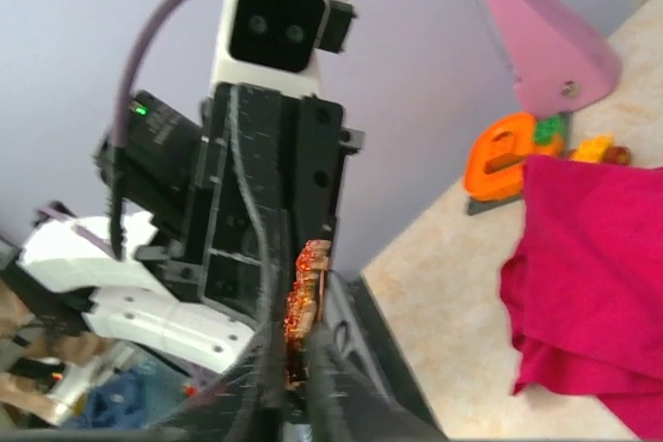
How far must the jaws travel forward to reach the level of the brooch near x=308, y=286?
1.0 cm more.
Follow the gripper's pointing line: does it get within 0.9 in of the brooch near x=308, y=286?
yes
